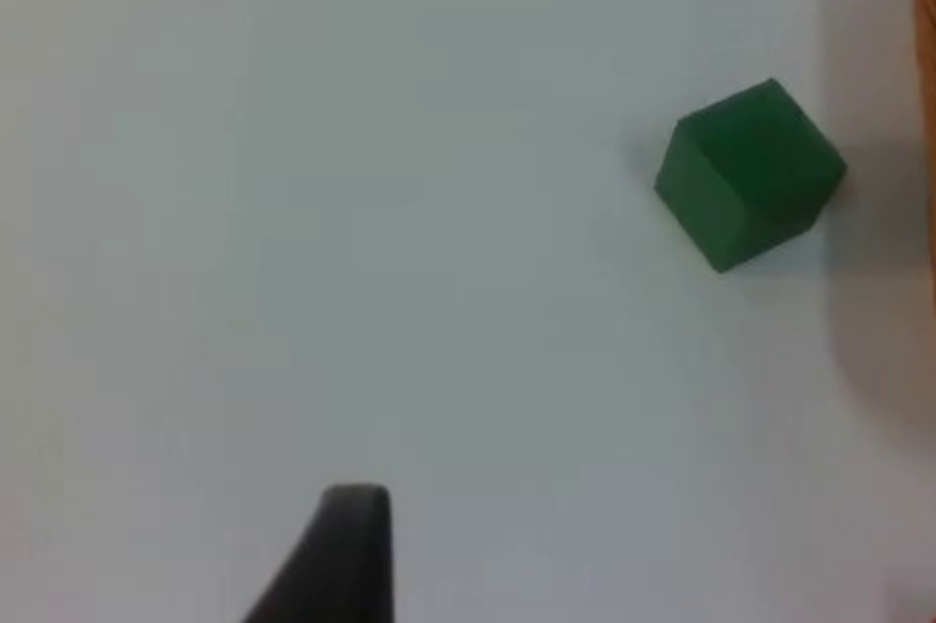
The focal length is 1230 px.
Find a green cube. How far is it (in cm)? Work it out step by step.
Pixel: (749, 176)
Endpoints: (681, 221), (812, 123)
Span in pixels = √((812 − 681)² + (221 − 123)²) = 164 px
Physical span ≈ 6.5 cm
Distance from the camera = focal length × physical span / span in pixels = 1230 × 6.5 / 164 = 48.8 cm
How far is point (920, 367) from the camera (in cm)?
49.4
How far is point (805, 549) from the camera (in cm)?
45.3
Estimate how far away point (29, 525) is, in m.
0.443
